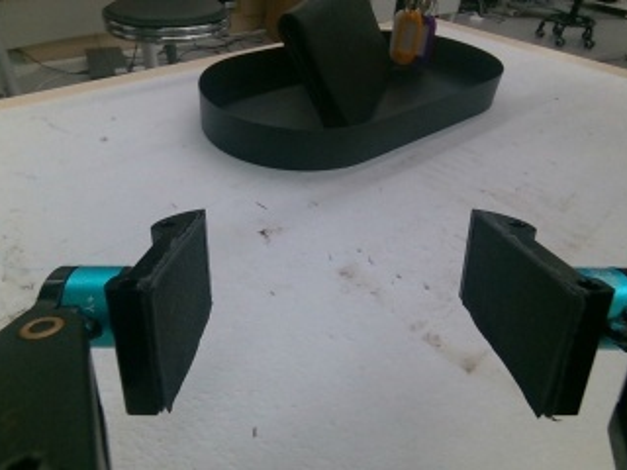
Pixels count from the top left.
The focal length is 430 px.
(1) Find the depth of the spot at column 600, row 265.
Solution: 23.2 cm
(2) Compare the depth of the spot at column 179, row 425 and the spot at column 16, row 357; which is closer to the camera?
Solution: the spot at column 16, row 357
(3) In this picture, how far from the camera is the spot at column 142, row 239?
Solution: 22.2 cm
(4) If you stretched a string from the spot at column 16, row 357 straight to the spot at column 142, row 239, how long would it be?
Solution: 17.0 cm
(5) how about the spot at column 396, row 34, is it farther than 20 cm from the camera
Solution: yes
